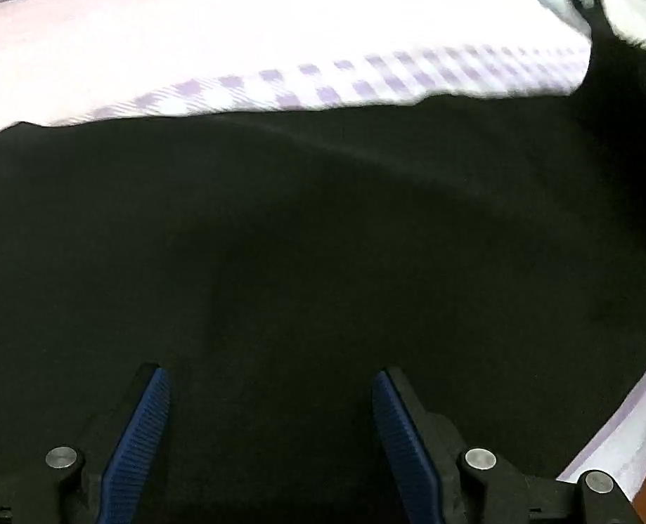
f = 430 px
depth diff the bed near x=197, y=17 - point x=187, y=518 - 16.7 centimeters
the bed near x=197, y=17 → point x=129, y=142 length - 16.6 centimeters
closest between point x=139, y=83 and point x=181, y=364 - point x=181, y=364
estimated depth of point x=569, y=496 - 6.9 centimeters
